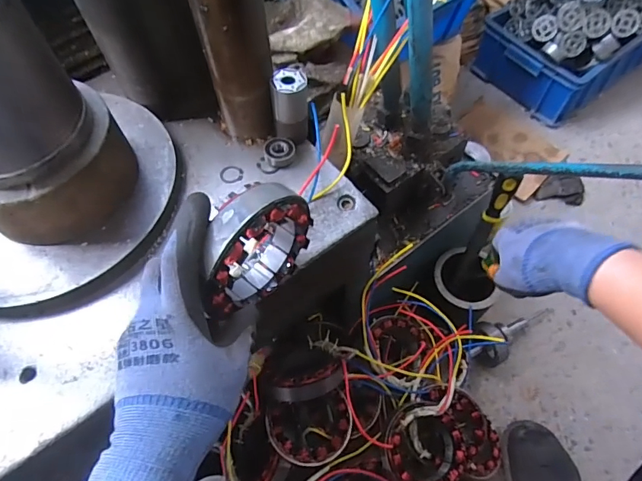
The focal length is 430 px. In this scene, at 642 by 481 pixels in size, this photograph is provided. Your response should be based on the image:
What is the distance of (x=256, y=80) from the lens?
1.433ft

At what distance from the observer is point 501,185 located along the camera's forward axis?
0.602 meters

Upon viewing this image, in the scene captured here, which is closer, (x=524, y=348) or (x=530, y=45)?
(x=524, y=348)

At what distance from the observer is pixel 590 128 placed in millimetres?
1108

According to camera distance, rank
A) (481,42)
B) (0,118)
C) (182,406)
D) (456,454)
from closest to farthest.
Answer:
(182,406) < (0,118) < (456,454) < (481,42)

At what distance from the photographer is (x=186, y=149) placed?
491 mm

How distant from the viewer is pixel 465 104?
112.5 cm

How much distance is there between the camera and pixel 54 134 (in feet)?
1.182

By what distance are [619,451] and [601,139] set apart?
2.425 feet

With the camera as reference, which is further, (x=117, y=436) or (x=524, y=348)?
(x=524, y=348)

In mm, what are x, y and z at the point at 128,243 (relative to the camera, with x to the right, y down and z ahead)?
(-182, 3, 411)

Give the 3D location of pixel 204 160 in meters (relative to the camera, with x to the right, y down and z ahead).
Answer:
(-0.130, -0.089, 0.483)

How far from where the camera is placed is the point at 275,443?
1.897 ft

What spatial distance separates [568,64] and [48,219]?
108.4 centimetres

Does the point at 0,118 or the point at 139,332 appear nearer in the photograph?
the point at 139,332

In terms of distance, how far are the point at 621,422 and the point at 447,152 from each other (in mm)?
572

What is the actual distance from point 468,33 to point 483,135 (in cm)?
32.5

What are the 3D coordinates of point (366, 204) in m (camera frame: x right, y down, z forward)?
(0.047, -0.038, 0.452)

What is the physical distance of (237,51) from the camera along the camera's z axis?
40.2 cm

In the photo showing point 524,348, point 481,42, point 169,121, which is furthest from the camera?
point 481,42

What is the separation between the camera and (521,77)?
42.61 inches

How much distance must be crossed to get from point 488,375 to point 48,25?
0.883 metres

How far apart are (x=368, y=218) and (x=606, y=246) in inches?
8.43
